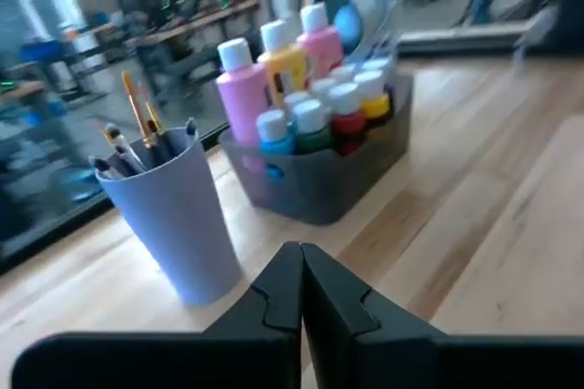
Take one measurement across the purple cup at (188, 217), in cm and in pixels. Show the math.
True size ≈ 6.2 cm
Endpoints: (144, 245), (217, 199)
Apparent size = √((217 − 144)² + (245 − 199)²) = 86 px
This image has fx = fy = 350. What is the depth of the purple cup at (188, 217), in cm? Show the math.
Depth = focal length × true size ÷ apparent size = 350 × 6.2 ÷ 86 = 25.2 cm
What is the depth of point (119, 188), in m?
0.220
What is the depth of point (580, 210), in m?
0.271
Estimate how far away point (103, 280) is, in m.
0.353
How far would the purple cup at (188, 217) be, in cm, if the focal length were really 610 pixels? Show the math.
Depth = focal length × true size ÷ apparent size = 610 × 6.2 ÷ 86 = 44.0 cm
